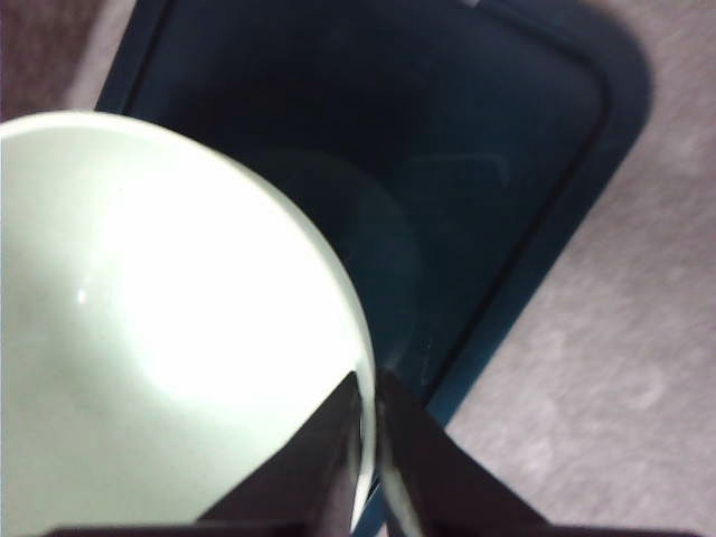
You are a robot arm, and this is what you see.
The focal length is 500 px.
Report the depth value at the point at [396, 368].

about 0.177 metres

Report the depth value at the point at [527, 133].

about 0.156 metres

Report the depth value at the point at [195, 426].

about 0.165 metres

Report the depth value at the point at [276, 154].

about 0.171 metres

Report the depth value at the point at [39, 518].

about 0.141 metres

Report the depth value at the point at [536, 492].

about 0.180 metres

